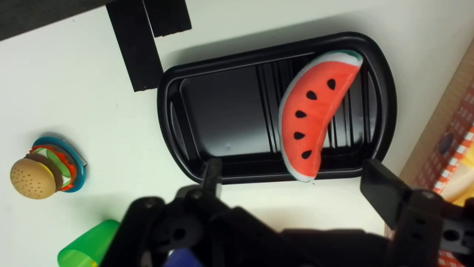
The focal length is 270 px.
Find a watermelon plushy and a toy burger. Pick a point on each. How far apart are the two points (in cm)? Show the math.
Watermelon plushy: at (307, 111), depth ≈ 25.9 cm
Toy burger: at (40, 171), depth ≈ 38.2 cm
Gap in the image plane ≈ 35.1 cm
Depth gap = 38.2 − 25.9 = 12.3 cm
Distance = √(gap in the image plane² + depth gap²) = √(35.1² + 12.3²) = 37.2 cm
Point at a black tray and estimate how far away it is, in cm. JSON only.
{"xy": [222, 115], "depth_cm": 33.8}
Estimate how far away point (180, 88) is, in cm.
32.8
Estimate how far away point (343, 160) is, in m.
0.310
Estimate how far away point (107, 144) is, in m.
0.402
